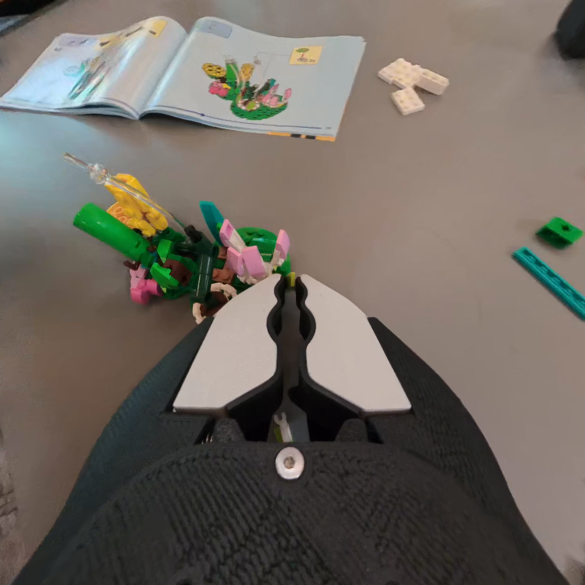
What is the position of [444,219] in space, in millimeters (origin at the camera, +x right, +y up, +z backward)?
(100, 48, -161)

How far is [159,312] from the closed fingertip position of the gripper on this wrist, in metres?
0.10

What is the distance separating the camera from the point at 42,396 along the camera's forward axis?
0.16 metres

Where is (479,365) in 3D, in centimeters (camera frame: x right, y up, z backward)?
(10.0, -3.9, -13.1)

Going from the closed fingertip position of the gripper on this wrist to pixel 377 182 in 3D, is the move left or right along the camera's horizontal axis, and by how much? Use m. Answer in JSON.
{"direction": "right", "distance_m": 0.062}

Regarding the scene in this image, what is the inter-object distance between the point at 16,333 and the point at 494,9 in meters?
0.48

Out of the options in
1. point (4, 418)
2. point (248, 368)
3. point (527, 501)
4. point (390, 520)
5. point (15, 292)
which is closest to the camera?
point (390, 520)

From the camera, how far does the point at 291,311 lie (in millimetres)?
155

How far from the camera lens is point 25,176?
23.3 centimetres

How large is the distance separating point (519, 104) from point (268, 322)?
25.1 cm

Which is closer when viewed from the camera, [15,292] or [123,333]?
[123,333]

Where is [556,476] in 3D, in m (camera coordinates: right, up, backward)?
(0.120, -0.084, -0.112)

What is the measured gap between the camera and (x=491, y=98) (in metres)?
0.19

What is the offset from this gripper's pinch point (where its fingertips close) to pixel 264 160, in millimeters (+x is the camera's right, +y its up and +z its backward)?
(-23, 99, -55)

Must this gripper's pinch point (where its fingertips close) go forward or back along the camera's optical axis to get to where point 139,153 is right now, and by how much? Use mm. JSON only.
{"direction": "forward", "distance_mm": 78}

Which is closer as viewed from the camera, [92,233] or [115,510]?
[115,510]

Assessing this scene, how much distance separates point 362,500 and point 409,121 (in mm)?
240

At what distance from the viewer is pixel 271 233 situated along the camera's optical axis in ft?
0.55

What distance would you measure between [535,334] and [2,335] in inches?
13.53

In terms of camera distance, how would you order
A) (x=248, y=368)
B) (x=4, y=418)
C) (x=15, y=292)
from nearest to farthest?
(x=248, y=368) → (x=4, y=418) → (x=15, y=292)

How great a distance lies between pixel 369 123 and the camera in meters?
0.20

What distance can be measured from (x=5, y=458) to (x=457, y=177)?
1.112ft

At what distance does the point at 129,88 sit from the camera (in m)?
0.24

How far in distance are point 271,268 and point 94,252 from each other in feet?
0.50

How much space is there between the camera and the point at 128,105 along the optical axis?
0.761 feet

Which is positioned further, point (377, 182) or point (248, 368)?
point (377, 182)

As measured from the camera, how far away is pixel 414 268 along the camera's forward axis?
0.15 meters
